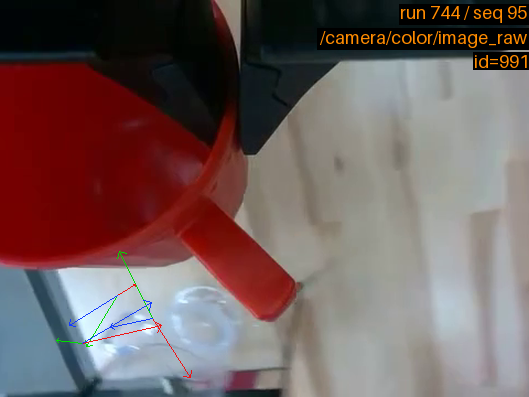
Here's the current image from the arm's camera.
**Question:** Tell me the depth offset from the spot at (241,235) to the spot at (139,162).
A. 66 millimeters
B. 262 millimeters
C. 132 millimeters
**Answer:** A. 66 millimeters

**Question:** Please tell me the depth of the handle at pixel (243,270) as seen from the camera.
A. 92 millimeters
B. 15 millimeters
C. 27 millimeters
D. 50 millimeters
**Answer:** A. 92 millimeters

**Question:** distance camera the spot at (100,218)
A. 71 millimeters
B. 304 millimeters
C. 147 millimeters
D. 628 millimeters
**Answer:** C. 147 millimeters

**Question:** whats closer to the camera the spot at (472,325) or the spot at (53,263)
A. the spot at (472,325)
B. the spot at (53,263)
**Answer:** B. the spot at (53,263)

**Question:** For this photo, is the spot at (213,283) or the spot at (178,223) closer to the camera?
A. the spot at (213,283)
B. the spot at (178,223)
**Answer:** B. the spot at (178,223)

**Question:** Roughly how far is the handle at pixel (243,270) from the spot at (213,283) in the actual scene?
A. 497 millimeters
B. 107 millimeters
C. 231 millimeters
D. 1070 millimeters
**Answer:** C. 231 millimeters

